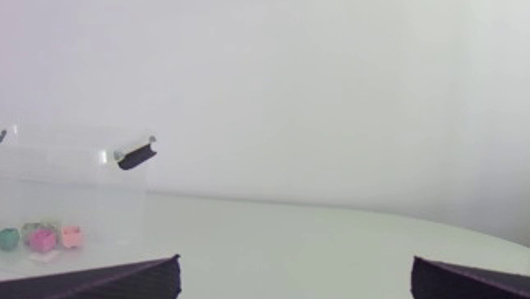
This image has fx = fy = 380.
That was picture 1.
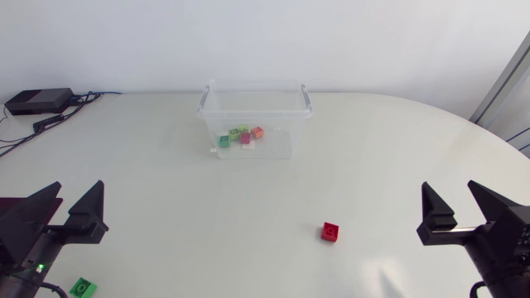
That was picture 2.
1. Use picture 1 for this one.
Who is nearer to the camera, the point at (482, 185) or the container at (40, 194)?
the container at (40, 194)
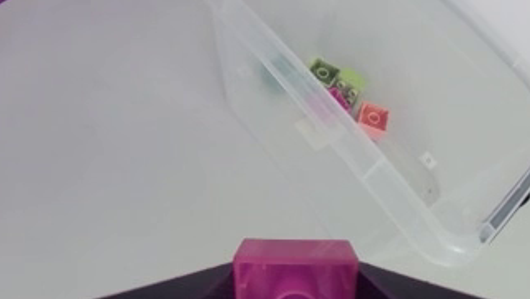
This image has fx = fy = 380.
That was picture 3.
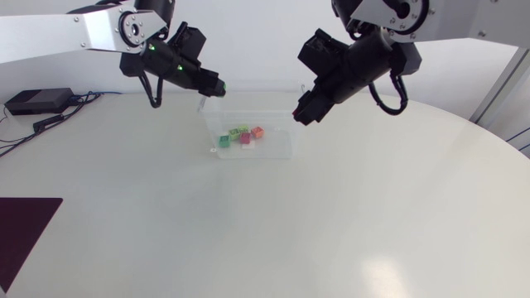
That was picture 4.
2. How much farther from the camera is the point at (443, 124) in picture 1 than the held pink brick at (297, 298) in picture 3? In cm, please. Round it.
68 cm
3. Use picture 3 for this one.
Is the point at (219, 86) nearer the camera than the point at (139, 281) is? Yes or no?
no
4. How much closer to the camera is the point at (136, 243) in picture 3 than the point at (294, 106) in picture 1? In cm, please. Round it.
46 cm
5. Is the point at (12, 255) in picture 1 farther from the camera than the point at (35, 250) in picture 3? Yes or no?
yes
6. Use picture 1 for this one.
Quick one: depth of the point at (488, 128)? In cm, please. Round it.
roughly 77 cm
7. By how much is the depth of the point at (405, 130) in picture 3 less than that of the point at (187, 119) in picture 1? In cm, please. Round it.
41 cm
